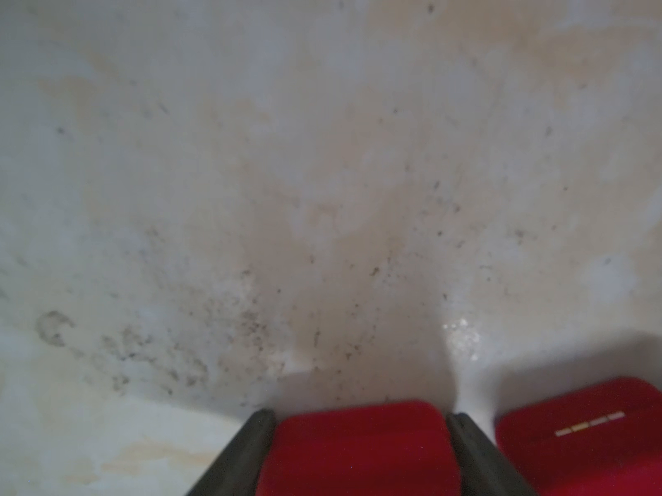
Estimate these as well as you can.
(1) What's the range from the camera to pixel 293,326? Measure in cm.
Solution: 7.9 centimetres
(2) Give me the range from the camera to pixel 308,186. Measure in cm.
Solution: 6.5 centimetres
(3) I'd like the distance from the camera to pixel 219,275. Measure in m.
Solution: 0.074 metres
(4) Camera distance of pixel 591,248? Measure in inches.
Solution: 2.7 inches
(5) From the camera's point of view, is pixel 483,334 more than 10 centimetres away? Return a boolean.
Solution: false
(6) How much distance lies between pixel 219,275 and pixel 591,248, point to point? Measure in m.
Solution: 0.097 metres
